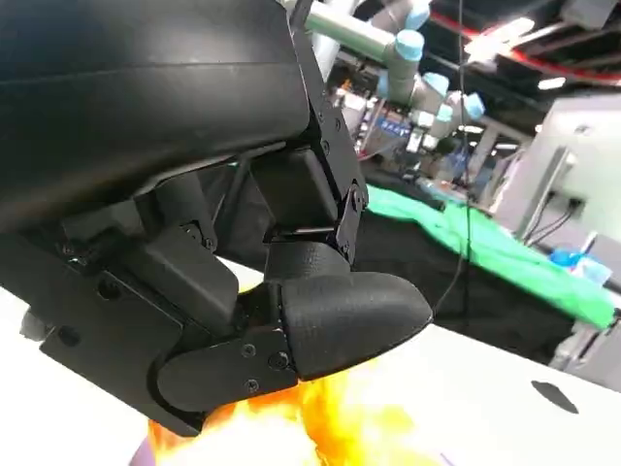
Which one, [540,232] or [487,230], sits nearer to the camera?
[487,230]

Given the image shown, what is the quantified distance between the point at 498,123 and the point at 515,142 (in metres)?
0.363

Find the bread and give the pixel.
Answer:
(320, 427)

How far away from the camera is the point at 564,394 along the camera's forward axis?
477 millimetres

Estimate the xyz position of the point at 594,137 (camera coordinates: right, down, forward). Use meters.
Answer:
(0.895, -0.313, 1.213)

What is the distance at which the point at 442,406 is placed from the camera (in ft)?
1.131

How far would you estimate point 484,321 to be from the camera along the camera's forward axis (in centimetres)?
76.0

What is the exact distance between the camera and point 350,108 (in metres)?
3.364

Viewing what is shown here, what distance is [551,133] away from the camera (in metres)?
1.427

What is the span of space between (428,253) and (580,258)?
2.253ft

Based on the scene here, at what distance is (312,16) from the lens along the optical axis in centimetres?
115.0

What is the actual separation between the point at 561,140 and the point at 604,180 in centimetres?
29.4

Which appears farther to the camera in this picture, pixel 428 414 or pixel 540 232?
pixel 540 232

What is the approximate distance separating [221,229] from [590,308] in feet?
2.399

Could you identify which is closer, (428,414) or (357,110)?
(428,414)

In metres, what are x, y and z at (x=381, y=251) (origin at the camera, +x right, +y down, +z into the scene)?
(0.123, 0.033, 0.716)

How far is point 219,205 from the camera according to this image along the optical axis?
0.681 metres

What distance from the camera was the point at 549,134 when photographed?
56.62 inches
